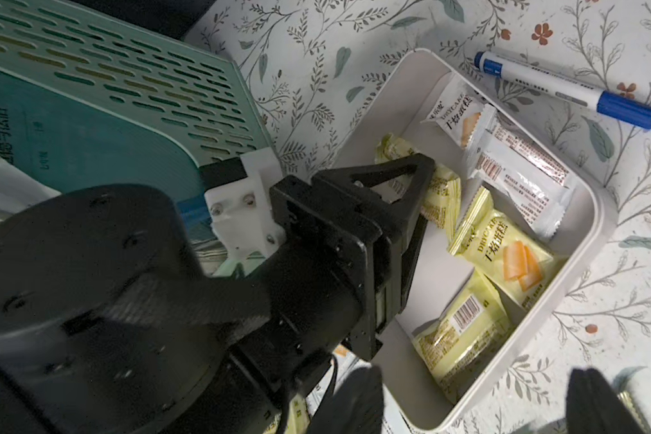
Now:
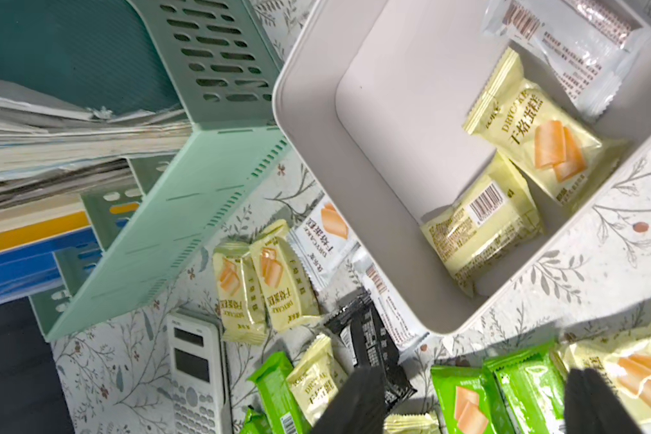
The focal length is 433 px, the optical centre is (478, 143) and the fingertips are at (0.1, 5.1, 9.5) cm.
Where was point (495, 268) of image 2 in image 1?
[474, 373]
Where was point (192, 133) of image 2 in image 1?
[226, 259]
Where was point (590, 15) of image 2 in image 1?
[537, 162]
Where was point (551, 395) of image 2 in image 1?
out of view
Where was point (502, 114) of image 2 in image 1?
[477, 237]
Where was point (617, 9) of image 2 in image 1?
[553, 158]
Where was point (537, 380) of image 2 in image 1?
out of view
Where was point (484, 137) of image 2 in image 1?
[464, 257]
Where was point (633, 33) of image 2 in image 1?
[568, 174]
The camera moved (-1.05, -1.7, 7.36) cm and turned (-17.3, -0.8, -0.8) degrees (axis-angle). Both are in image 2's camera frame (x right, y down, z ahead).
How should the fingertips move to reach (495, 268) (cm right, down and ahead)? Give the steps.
Match in image 1: (474, 373)
Lens distortion: small, but non-square pixels can throw off triangulation
Depth by eye ≈ 27.2 cm
Right of the camera ≈ 1.0 cm
Down from the camera ≈ 7.3 cm
From the fingertips = (right, down, depth) - fingertips = (1.0, 7.3, 27.2) - (0.1, 5.1, 9.5) = (0.9, 2.2, 17.7) cm
Is that point where the fingertips would close? no
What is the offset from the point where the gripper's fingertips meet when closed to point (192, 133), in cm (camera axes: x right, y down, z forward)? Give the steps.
Match in image 1: (226, 259)
Lens distortion: small
Corrected for the turn = (226, 259) rotated by (17.3, 0.8, 0.8) degrees = (241, 122)
Shift in x = 241 - 192 = 49 px
Pixels from centre = 241 - 478 = -237 px
Depth = (focal length * move right - pixels from centre * move ahead) / shift = (433 * (-1.05) - (-237) * 7.36) / 49 = (-454.65 - (-1744.32)) / 49 = 1289.67 / 49 = 26.3 cm
Right of the camera = (x - centre x) * depth / focal length = (192 - 478) * 26.3 / 433 = -17.4 cm
Down from the camera = (y - centre y) * depth / focal length = (133 - 143) * 26.3 / 433 = -0.6 cm
From the fingertips = (right, down, depth) - fingertips = (-17.4, -0.6, 26.3) - (0.1, 5.1, 9.5) = (-17.5, -5.7, 16.8) cm
Is that point where the fingertips would close? no
